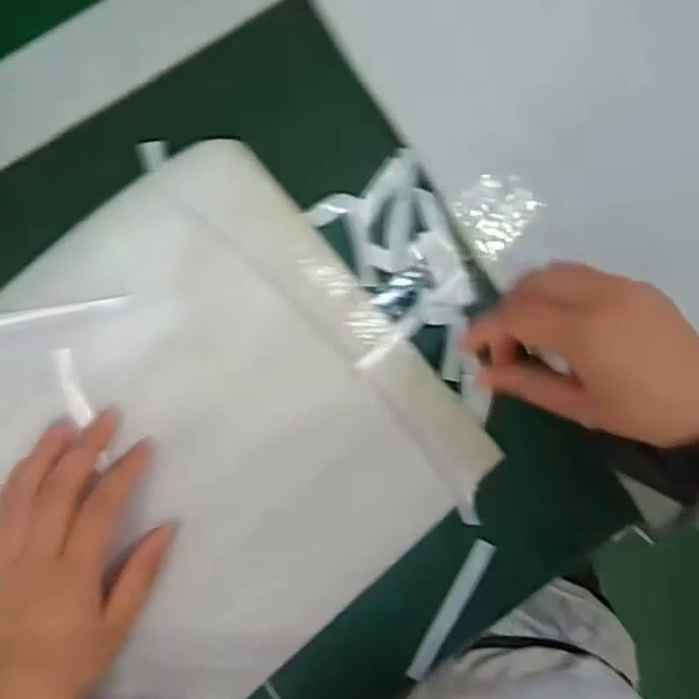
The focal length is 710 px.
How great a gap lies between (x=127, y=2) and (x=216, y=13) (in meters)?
0.05

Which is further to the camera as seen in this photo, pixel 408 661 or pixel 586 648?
pixel 586 648

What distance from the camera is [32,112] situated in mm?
436

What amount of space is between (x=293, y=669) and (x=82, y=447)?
0.610 feet

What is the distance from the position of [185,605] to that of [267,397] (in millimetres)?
133

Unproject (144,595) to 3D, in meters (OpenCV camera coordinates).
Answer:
(-0.117, 0.141, 0.397)

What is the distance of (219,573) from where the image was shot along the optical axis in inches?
16.54

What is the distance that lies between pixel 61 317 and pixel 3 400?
0.186 ft

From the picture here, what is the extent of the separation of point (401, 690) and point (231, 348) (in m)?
0.24

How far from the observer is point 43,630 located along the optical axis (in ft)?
1.18

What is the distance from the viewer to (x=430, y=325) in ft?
1.44

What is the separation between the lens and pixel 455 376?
446 millimetres

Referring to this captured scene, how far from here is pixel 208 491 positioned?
1.392 feet

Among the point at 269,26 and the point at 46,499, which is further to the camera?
the point at 269,26

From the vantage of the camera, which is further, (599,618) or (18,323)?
(599,618)

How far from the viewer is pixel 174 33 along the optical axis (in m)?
0.44

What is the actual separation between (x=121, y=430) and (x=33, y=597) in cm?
10.0

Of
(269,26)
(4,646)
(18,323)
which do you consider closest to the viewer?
(4,646)

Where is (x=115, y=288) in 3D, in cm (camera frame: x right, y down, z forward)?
(-13.3, -3.4, 40.9)

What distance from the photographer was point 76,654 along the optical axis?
1.195 feet

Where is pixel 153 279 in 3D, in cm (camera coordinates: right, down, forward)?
(-11.3, -4.0, 41.4)

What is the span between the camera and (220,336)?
0.43 meters

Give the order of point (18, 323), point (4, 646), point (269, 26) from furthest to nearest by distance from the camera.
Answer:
1. point (269, 26)
2. point (18, 323)
3. point (4, 646)
